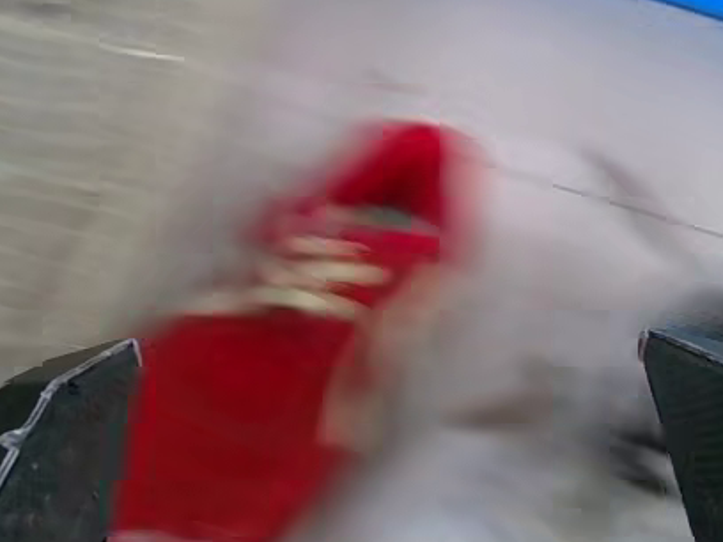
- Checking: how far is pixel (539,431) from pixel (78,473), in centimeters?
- Estimated: 16.7 centimeters.
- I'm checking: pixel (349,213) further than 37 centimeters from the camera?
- no
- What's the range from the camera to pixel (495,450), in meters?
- Estimated at 0.211 meters.
